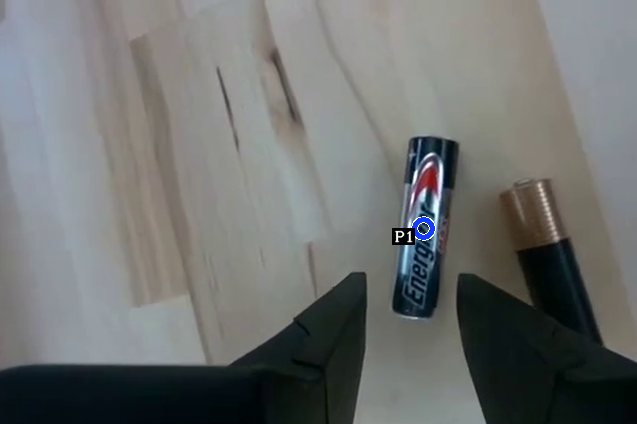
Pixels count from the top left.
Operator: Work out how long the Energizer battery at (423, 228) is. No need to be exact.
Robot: about 2 inches
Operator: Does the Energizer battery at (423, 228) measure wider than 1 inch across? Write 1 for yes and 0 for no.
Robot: 0
